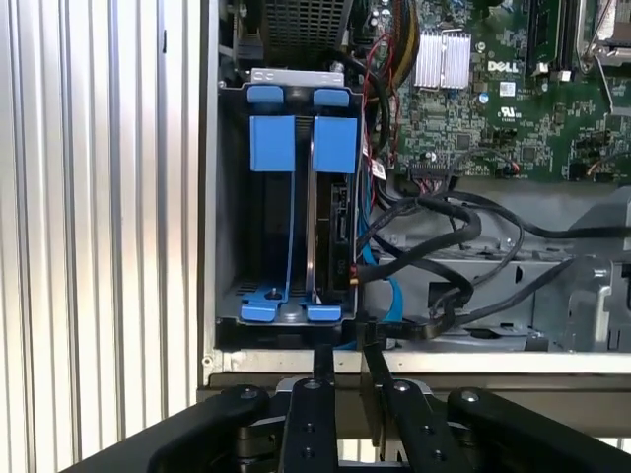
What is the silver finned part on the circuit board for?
Drawing heat away from a chip

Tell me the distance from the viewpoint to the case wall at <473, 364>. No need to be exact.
19cm

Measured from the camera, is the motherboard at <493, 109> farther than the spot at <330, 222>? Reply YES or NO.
YES

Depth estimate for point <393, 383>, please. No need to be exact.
11cm

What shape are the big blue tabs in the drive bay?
Roughly rectangular

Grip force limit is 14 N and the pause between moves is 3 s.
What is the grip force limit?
14 N

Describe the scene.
An open computer case sits beside a ridged, pale metallic surface. Inside are a black bay with blue plastic parts, a green circuit board and a tangle of black cables. A black gripper reaches in from the bottom of the view.

